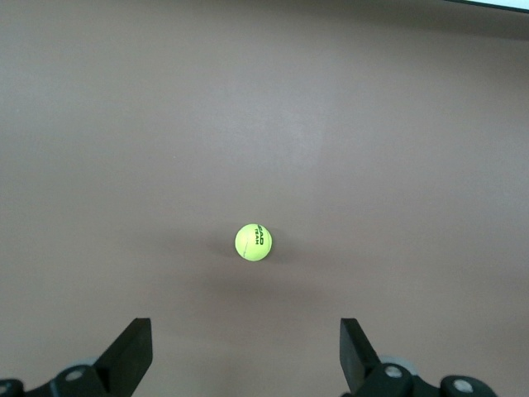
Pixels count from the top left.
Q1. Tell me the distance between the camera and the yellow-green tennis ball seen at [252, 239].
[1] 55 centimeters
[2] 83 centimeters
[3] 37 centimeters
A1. 1

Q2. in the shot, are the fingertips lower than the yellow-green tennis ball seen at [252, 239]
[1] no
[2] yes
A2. 2

